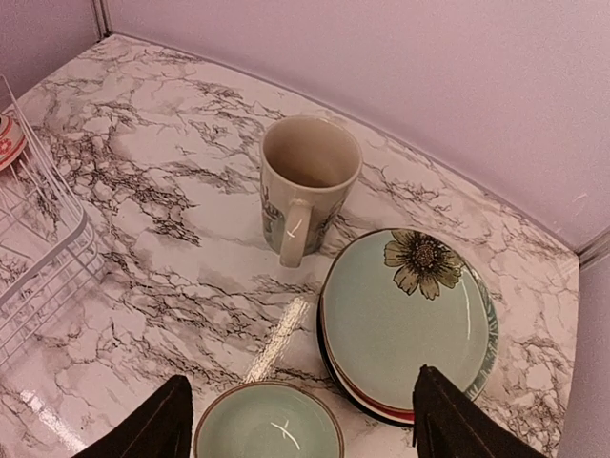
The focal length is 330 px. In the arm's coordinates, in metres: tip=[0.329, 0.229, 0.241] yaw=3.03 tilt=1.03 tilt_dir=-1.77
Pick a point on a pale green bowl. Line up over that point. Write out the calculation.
Pale green bowl: pixel (269, 425)
Going straight down, the gripper lands at: (267, 406)
Gap right in the image ≈ 0.002 m
Gap up in the image ≈ -0.017 m
Image right, in the arm's axes = (cos(yaw), sin(yaw)) = (cos(3.03), sin(3.03)) = (-0.994, 0.111)
Image up, in the arm's axes = (-sin(yaw), cos(yaw)) = (-0.111, -0.994)
Move = gap right × image right + gap up × image up = 0.002 × (-0.994, 0.111) + (-0.017) × (-0.111, -0.994) = (0.000, 0.017) m
New position = tip + move = (0.329, 0.229) + (0.000, 0.017) = (0.329, 0.246) m
Length of the move = √(0.000² + 0.017²) = 0.017 m
Lined up already (within 0.02 m)? 0.017 < 0.02, so yes
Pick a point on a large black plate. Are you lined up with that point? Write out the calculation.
Large black plate: pixel (330, 367)
Going straight down, the gripper lands at: (267, 406)
Gap right in the image ≈ 0.057 m
Gap up in the image ≈ 0.036 m
Image right, in the arm's axes = (cos(yaw), sin(yaw)) = (cos(3.03), sin(3.03)) = (-0.994, 0.111)
Image up, in the arm's axes = (-sin(yaw), cos(yaw)) = (-0.111, -0.994)
Move = gap right × image right + gap up × image up = 0.057 × (-0.994, 0.111) + 0.036 × (-0.111, -0.994) = (-0.061, -0.029) m
New position = tip + move = (0.329, 0.229) + (-0.061, -0.029) = (0.268, 0.200) m
Length of the move = √((-0.061)² + (-0.029)²) = 0.068 m
Lined up (within 0.02 m)? 0.068 ≥ 0.02, so no
